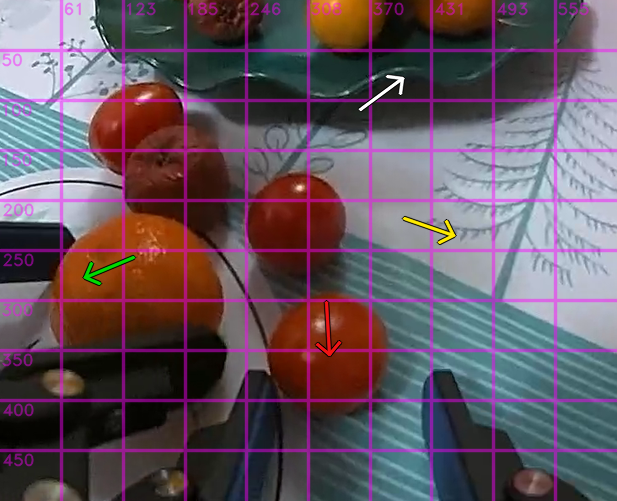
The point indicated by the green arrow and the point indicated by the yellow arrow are 10.5cm apart.
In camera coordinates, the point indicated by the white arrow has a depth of 19.5cm.
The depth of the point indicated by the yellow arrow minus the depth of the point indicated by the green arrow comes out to 3.8cm.
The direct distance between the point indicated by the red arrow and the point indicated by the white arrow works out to 12.7cm.
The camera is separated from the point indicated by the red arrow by 11.2cm.
